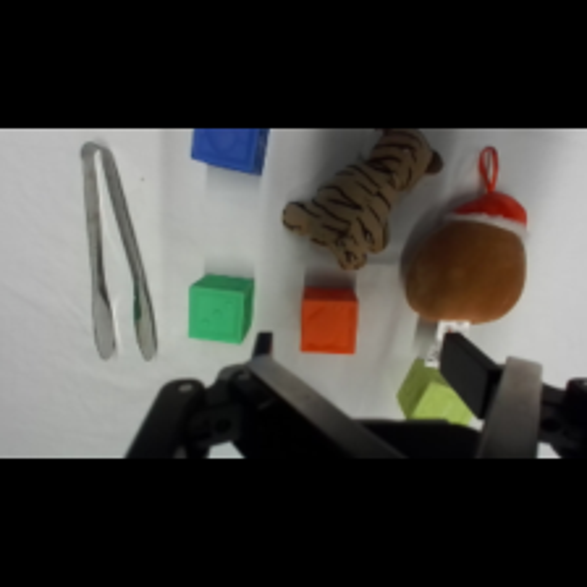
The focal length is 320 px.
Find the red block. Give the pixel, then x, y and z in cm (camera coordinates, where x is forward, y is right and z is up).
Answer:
(328, 321), at (30.9, 3.3, -2.3)

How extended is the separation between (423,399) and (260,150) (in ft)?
0.98

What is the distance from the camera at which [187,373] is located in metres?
0.39

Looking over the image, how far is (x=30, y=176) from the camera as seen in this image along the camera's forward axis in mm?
339

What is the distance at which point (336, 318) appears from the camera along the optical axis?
308 millimetres

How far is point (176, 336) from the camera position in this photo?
380 millimetres

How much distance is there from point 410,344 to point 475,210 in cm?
15.6

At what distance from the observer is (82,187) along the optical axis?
1.113ft

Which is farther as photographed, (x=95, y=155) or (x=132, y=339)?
(x=132, y=339)

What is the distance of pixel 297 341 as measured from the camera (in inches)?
14.66

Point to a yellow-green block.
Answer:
(433, 394)

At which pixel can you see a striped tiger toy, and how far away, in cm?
(360, 203), 26.3 cm

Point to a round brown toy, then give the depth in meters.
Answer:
[465,263], 0.275 meters

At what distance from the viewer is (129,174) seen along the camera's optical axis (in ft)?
1.09

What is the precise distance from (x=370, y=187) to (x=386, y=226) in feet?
0.18

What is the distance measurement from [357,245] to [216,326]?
15.9 cm

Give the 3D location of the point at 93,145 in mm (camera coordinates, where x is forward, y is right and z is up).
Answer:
(325, -207, 157)

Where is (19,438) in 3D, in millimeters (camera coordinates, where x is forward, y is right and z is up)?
(437, -379, -196)

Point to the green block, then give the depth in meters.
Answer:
(221, 307), 0.314 meters

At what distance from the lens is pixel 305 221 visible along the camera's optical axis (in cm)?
28.4

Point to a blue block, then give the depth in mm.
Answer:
(231, 148), 275 mm

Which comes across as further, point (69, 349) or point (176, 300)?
point (69, 349)

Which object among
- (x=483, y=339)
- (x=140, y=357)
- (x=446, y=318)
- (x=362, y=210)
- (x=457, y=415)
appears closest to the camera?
(x=362, y=210)
